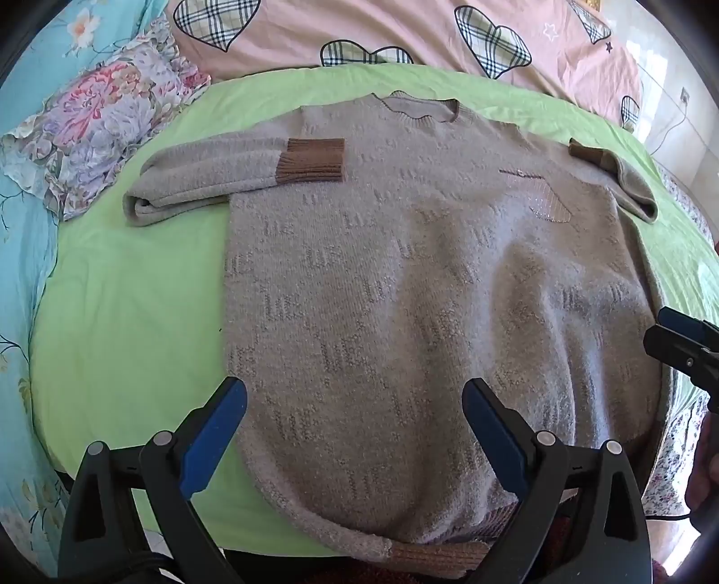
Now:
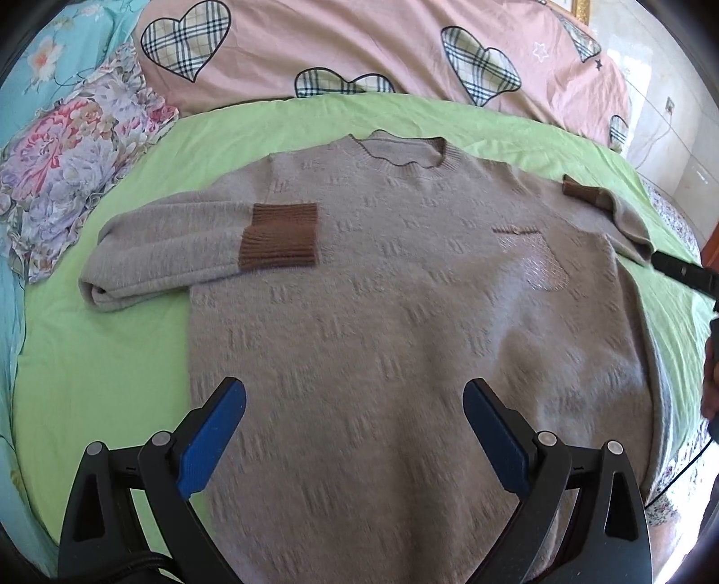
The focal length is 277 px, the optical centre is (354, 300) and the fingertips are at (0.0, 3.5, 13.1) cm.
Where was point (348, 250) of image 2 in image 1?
[370, 173]
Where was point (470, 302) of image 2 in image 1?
[476, 209]
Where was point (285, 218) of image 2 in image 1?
[316, 148]
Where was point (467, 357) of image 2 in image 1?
[473, 245]
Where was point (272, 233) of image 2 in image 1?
[305, 156]
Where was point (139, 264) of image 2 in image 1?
[187, 176]
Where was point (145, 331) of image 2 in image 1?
[185, 233]
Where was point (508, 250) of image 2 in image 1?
[513, 186]
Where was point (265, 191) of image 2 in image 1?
[297, 133]
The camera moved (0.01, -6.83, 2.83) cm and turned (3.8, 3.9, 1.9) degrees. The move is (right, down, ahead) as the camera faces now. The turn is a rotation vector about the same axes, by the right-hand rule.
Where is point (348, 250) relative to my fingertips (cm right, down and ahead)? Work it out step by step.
Match in image 1: (370, 173)
Lens distortion: too large to triangulate
Depth ≈ 23.7 cm
Right of the camera = (x - centre x) × depth / focal length = (348 - 354) × 23.7 / 277 = -0.5 cm
Down from the camera = (y - centre y) × depth / focal length = (250 - 300) × 23.7 / 277 = -4.3 cm
Offset = (right, down, depth) - fingertips = (-0.5, -4.3, 23.7) - (0.0, 3.5, 13.1) = (-0.5, -7.8, 10.6) cm
Between the fingers? no
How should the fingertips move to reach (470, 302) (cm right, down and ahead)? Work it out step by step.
Match in image 1: (476, 209)
Lens distortion: too large to triangulate
Depth ≈ 19.8 cm
Right of the camera ≈ 8.8 cm
Down from the camera ≈ 0.2 cm
Offset = (right, down, depth) - fingertips = (8.8, 0.2, 19.8) - (0.0, 3.5, 13.1) = (8.8, -3.3, 6.7) cm
Between the fingers? no
